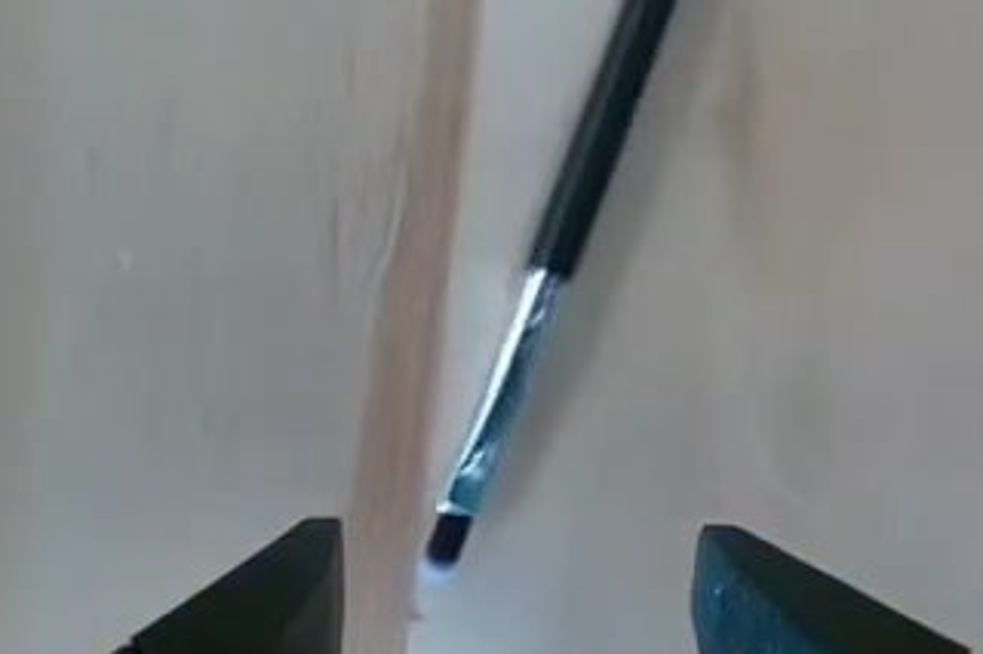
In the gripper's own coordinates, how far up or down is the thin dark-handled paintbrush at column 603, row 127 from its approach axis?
up by 0.047 metres

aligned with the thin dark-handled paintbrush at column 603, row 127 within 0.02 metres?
no

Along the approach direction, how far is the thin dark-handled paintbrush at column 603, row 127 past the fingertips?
around 0.021 metres

